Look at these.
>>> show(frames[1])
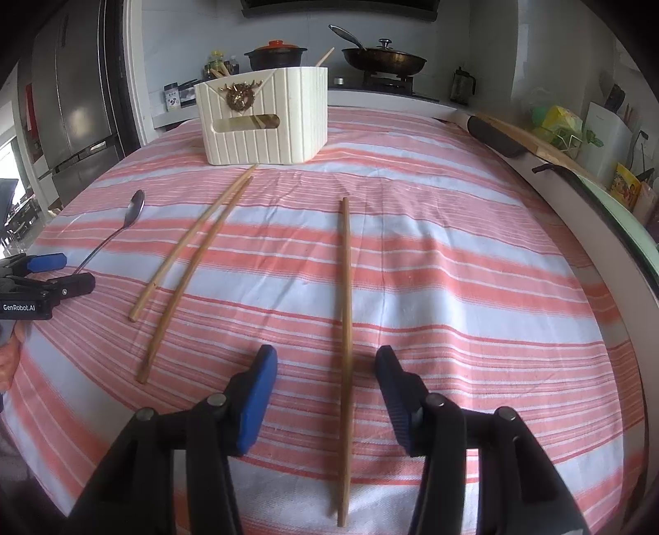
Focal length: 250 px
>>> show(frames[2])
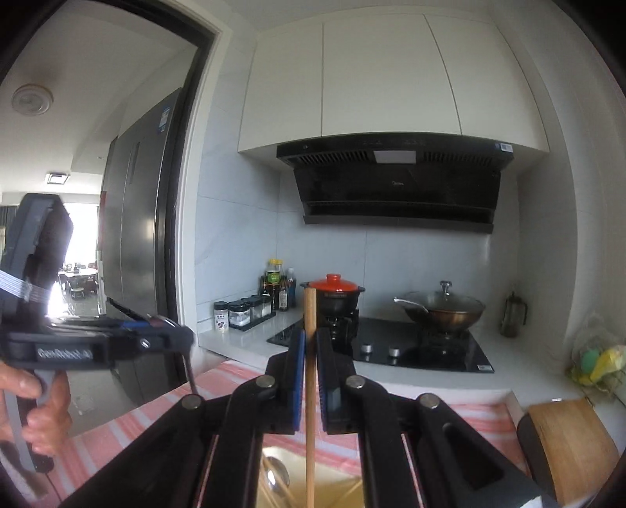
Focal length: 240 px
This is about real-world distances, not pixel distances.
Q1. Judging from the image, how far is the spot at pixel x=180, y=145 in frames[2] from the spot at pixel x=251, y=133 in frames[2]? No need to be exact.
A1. Around 32 cm, point to point.

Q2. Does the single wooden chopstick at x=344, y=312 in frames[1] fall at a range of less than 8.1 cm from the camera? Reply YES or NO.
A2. NO

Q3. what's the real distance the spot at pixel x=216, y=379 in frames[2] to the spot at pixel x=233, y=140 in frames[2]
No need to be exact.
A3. Roughly 90 cm in a straight line.

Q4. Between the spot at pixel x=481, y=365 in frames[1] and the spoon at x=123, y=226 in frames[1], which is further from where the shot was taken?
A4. I'd go with the spoon at x=123, y=226 in frames[1].

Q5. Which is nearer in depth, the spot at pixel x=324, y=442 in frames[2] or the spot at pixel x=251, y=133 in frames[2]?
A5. The spot at pixel x=324, y=442 in frames[2] is closest.

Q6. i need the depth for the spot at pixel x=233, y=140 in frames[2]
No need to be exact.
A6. Roughly 87 cm from the viewpoint.

